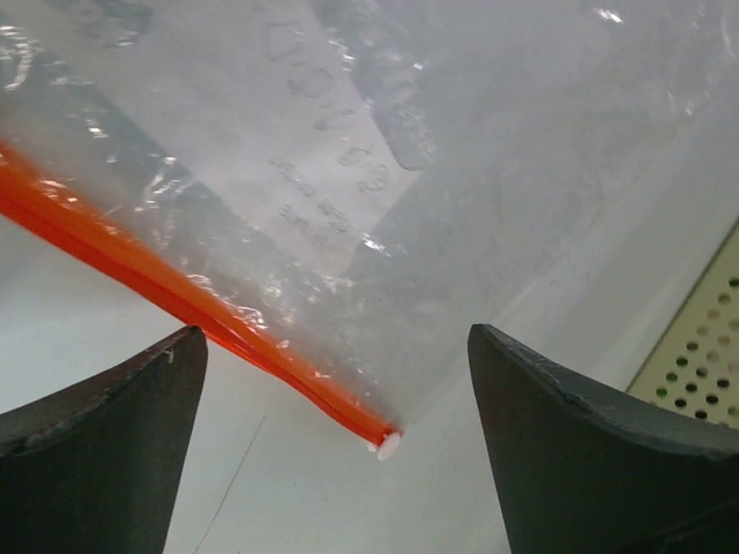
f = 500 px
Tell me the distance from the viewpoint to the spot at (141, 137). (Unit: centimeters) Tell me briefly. 13.0 centimetres or so.
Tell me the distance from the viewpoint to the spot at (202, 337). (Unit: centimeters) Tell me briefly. 14.8 centimetres or so.
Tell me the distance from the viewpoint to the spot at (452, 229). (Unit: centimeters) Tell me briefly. 22.0 centimetres or so.
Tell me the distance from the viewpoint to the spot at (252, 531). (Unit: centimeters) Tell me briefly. 22.8 centimetres or so.
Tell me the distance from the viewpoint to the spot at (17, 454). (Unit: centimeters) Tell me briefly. 6.2 centimetres or so.
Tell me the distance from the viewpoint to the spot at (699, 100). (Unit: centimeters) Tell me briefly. 30.0 centimetres or so.
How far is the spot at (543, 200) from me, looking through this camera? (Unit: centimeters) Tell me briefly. 25.1 centimetres, roughly.
